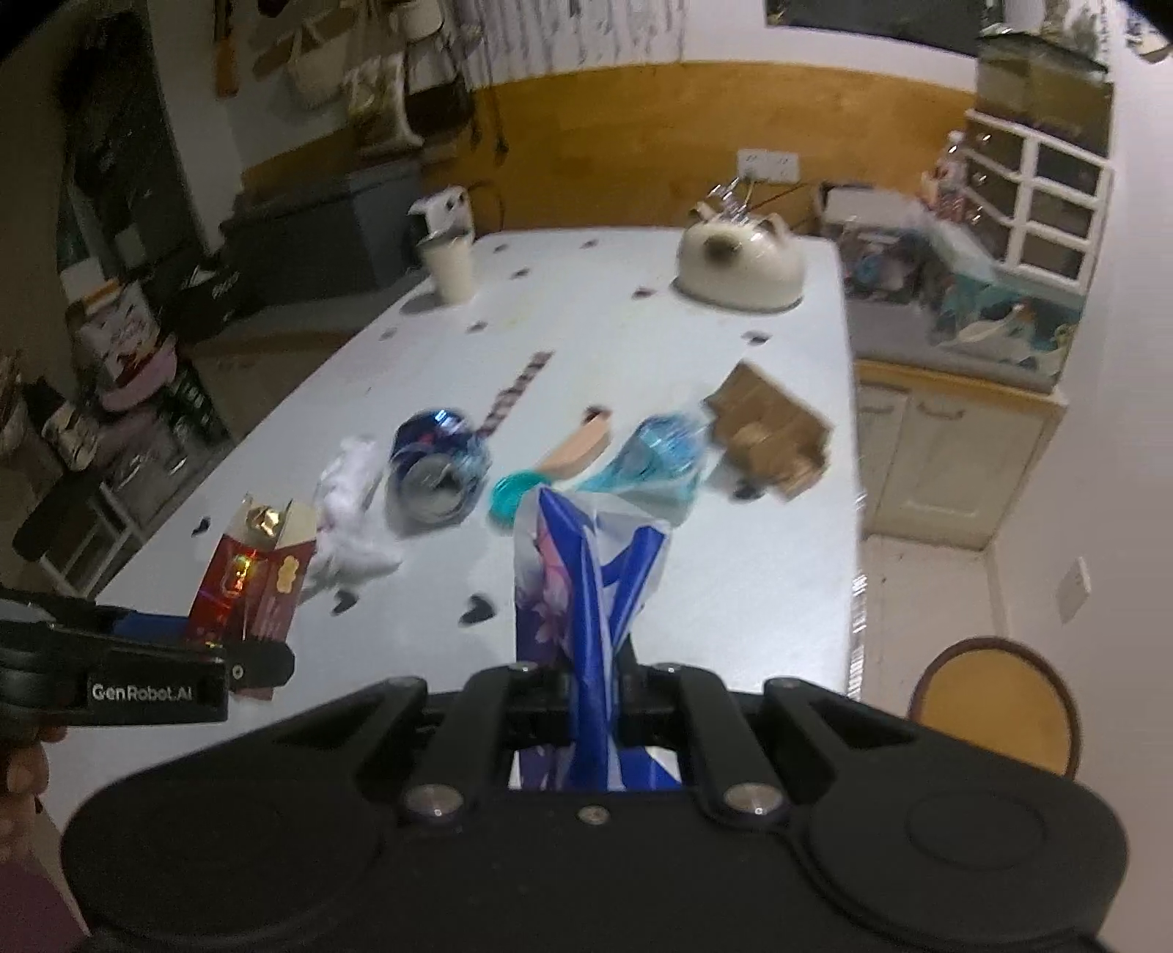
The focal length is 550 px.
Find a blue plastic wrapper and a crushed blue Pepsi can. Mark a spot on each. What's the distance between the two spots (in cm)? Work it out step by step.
Blue plastic wrapper: pixel (588, 557), depth: about 12.3 cm
Crushed blue Pepsi can: pixel (438, 454), depth: about 42.2 cm
Gap across the image: about 13.6 cm
Depth gap = 42.2 - 12.3 = 29.9 cm
Straight-line distance = sqrt(gap across the image^2 + depth gap^2) = sqrt(13.6^2 + 29.9^2) = 32.8 cm
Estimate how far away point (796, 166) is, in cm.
118.9
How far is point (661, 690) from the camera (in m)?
0.10
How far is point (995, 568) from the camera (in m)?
1.09
